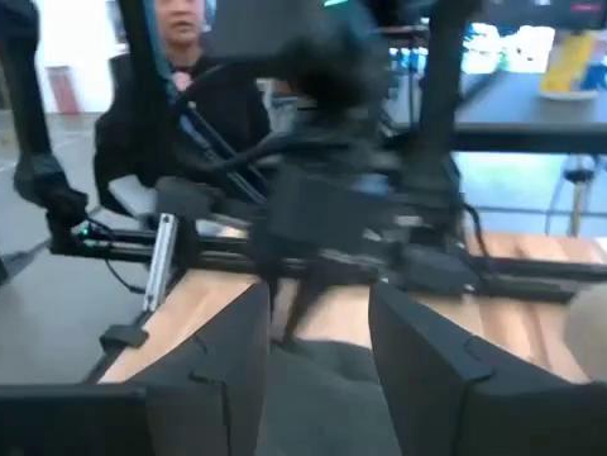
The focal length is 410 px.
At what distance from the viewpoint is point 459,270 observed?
1.817 ft

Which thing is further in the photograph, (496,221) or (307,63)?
(496,221)

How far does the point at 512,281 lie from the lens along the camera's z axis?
1.863 feet

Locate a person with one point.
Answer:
[180,77]

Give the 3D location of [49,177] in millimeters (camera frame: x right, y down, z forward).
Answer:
(-413, -81, 645)

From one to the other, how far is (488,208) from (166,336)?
2367mm

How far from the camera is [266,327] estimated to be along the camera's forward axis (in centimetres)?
8.8

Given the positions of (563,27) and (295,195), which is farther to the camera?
(563,27)

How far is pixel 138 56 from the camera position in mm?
501

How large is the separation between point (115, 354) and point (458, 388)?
520 millimetres

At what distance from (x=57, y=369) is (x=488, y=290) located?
63.14 inches

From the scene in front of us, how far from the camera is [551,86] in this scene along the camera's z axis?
0.89m

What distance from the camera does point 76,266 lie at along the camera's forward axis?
2.17 metres

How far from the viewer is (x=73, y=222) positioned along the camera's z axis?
699mm

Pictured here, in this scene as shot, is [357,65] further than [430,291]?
No

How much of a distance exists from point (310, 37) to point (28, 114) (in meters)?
0.59

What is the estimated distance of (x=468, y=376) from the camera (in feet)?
0.20

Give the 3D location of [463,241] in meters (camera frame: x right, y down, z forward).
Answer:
(0.216, 0.018, 0.564)
